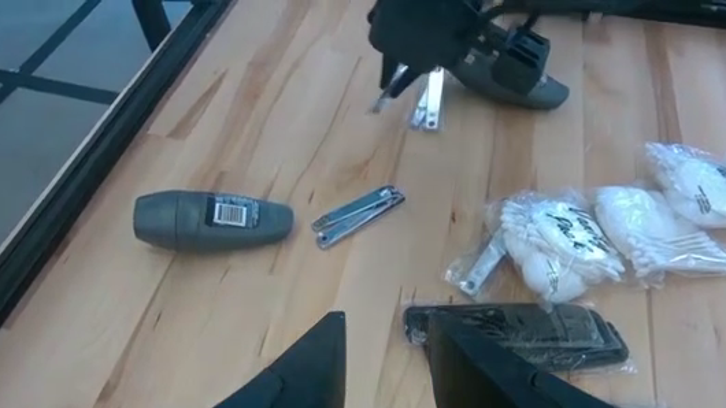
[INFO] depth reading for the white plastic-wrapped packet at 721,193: 12.7 inches.
